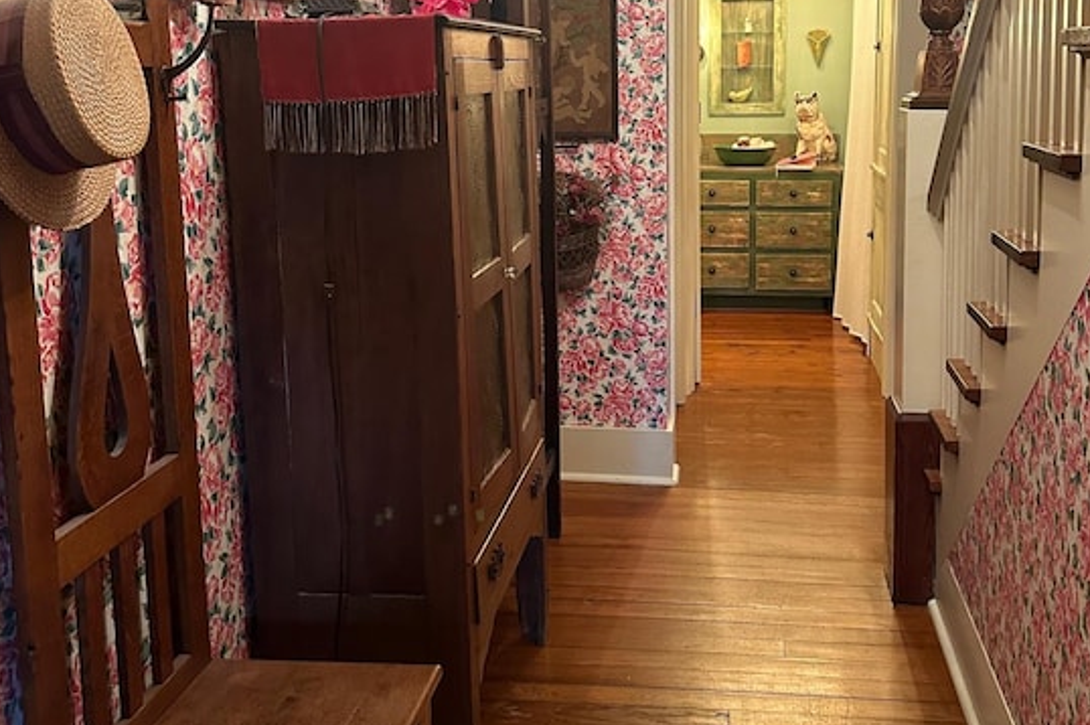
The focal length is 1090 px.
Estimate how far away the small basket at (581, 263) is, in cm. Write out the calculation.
Opposite edges: (577, 222), (577, 295)
Real size ≈ 26.7 cm
Size in the image = 295 - 222 = 73 px
Depth = focal length × real size / size in the image = 1090 × 26.7 / 73 = 398.7 cm
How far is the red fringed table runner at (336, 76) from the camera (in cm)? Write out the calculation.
Opposite edges: (259, 84), (438, 84)
Real size ≈ 32.5 cm
Size in the image = 438 - 259 = 179 px
Depth = focal length × real size / size in the image = 1090 × 32.5 / 179 = 197.9 cm
